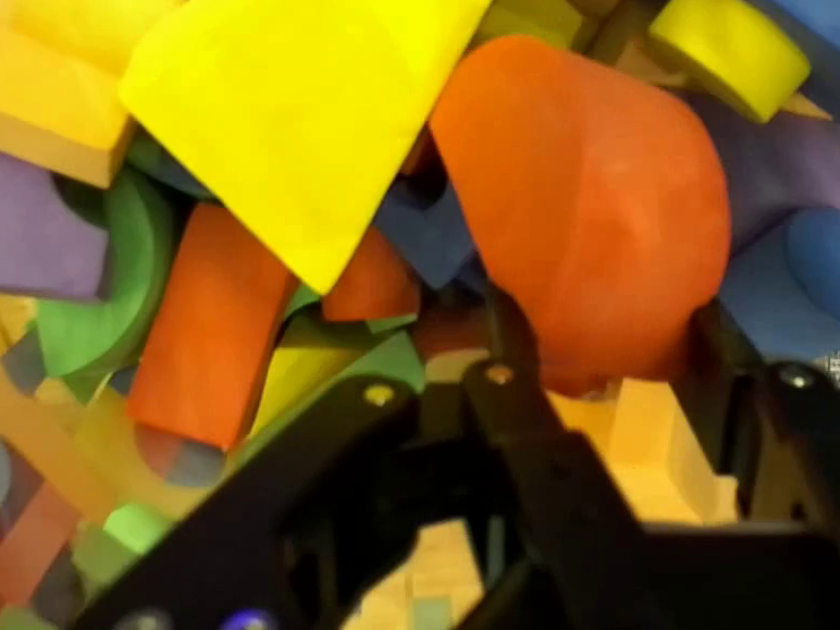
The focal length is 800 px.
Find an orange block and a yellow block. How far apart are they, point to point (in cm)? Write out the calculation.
Orange block: at (205, 358), depth ~ 25.4 cm
Yellow block: at (737, 53), depth ~ 17.4 cm
Gap across the image ~ 16.2 cm
Depth gap = 25.4 - 17.4 = 8.0 cm
Straight-line distance = sqrt(gap across the image**2 + depth gap**2) = sqrt(16.2**2 + 8.0**2) = 18.1 cm
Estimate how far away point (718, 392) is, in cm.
14.7
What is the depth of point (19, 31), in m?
0.196
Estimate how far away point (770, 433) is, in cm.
12.1
